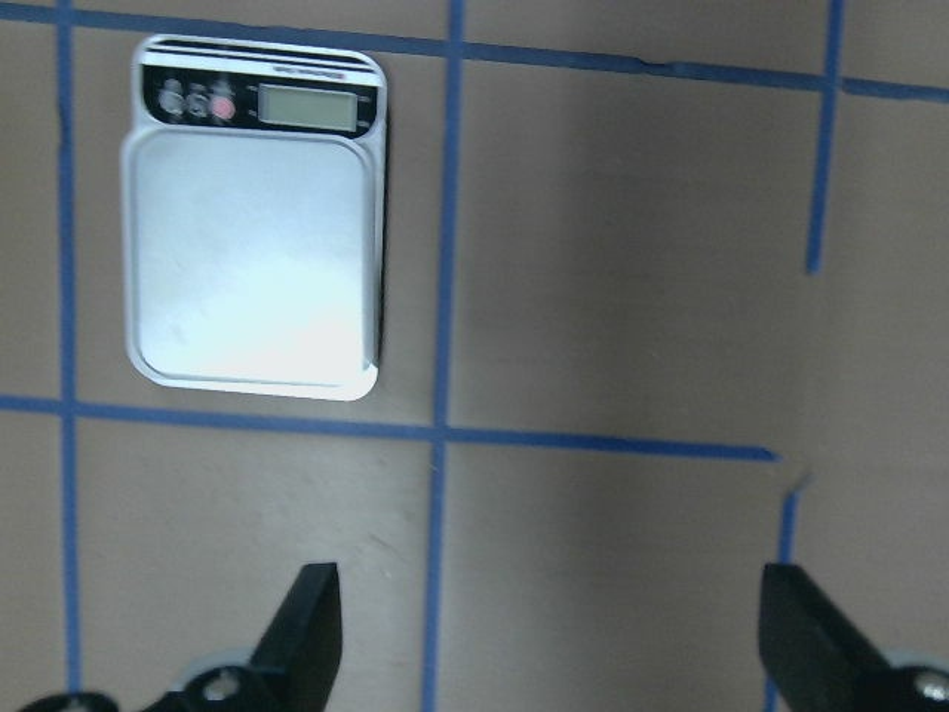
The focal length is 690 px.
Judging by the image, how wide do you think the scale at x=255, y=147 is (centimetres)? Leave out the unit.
15.4

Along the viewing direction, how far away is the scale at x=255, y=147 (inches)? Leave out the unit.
16.3

